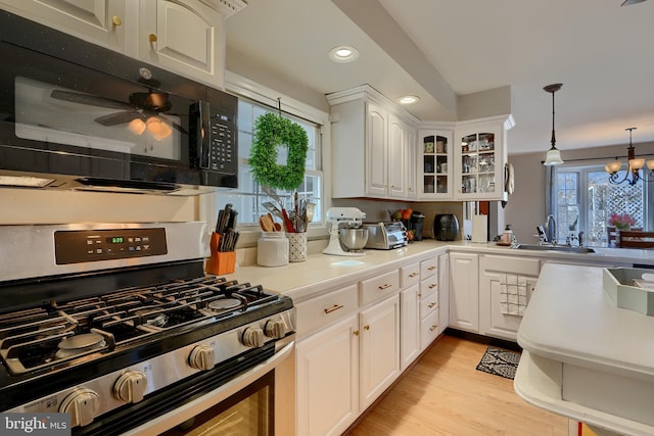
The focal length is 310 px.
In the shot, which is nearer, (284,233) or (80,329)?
(80,329)

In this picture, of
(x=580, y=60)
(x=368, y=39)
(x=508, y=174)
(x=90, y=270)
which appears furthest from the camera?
(x=508, y=174)

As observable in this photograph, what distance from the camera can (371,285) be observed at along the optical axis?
172 cm

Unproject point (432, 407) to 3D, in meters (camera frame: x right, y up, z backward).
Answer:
(0.64, -1.16, -1.91)

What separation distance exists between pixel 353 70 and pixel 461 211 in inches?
82.6

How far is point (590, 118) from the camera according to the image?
4.00m

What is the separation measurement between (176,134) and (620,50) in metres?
3.15

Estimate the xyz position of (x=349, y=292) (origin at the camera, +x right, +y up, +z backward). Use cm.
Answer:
(11, -37, -155)

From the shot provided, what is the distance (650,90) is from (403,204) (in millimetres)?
2599

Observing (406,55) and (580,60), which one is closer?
(406,55)

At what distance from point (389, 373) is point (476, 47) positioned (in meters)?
2.35

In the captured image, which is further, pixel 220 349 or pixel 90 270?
pixel 90 270

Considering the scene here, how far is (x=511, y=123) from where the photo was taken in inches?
126

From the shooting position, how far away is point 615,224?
213 inches

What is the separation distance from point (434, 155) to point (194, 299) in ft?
9.54

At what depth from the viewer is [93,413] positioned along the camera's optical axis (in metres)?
0.61

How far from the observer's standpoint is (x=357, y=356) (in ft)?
5.30

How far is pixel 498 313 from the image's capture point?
271cm

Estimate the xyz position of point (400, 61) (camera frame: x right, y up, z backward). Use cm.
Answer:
(47, 100, -201)

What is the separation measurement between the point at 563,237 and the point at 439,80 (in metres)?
5.15

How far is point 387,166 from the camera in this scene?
2.71m

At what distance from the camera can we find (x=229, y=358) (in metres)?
0.88

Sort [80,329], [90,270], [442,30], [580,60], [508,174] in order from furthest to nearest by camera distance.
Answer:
[508,174] > [580,60] > [442,30] > [90,270] > [80,329]
